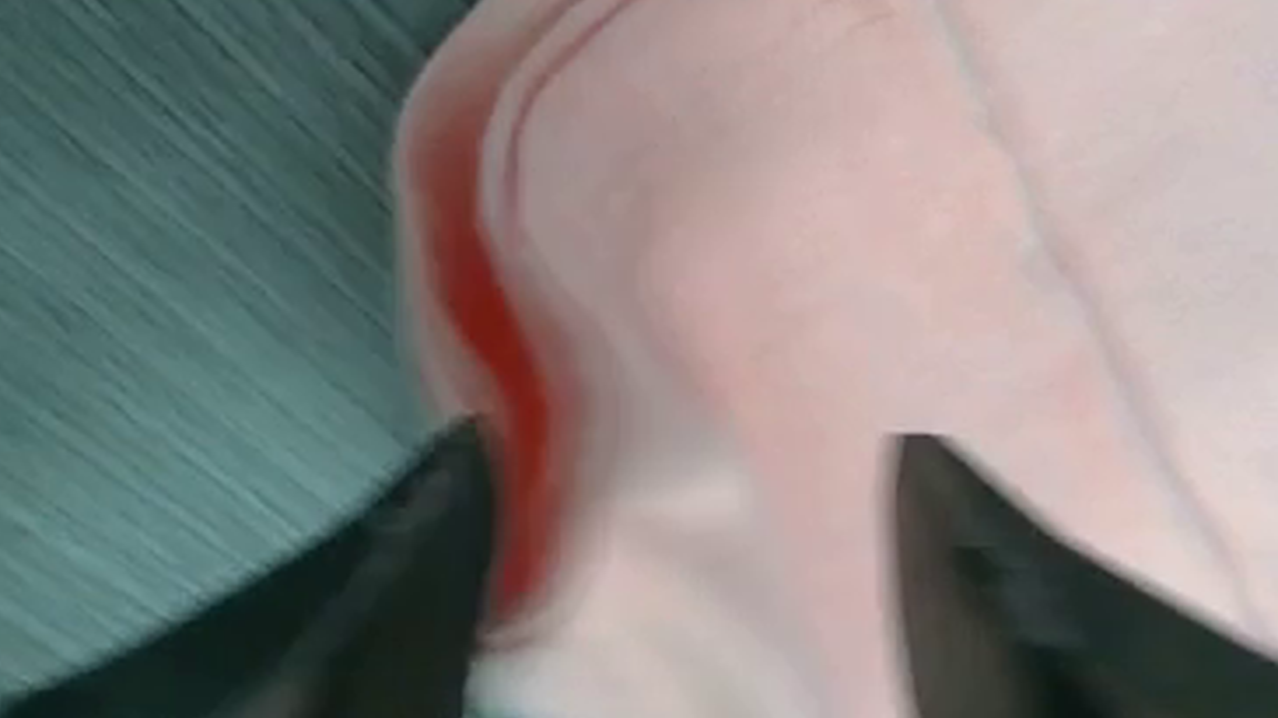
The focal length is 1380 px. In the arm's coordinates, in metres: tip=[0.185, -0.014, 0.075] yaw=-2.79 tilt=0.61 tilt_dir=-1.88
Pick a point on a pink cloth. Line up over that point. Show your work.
Pink cloth: pixel (1206, 36)
Where the gripper would land: (535, 262)
Error right in the picture ≈ 0.119 m
Error up in the picture ≈ 0.023 m
Picture right, in the arm's axes = (cos(yaw), sin(yaw)) = (cos(-2.79), sin(-2.79)) = (-0.939, -0.344)
Picture up, in the arm's axes = (-sin(yaw), cos(yaw)) = (0.344, -0.939)
Move = error right × picture right + error up × picture up = 0.119 × (-0.939, -0.344) + 0.023 × (0.344, -0.939) = (-0.104, -0.063) m
Goal = tip + move = (0.185, -0.014) + (-0.104, -0.063) = (0.081, -0.077) m
Length of the move = √((-0.104)² + (-0.063)²) = 0.122 m
Lined up to begin with (within 0.02 m)? 0.122 ≥ 0.02, so no
